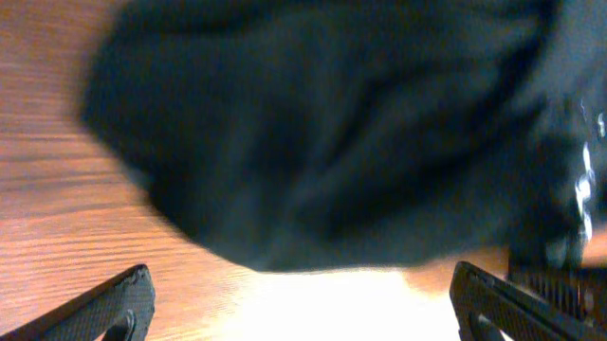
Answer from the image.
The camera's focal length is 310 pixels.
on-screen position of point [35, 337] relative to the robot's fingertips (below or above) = Below
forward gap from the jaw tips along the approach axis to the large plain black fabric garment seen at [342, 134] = 0.089 meters
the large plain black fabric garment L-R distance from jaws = Right: 0.021 meters
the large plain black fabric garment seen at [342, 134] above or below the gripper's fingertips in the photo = Above
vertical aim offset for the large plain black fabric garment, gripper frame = Up: 0.017 meters
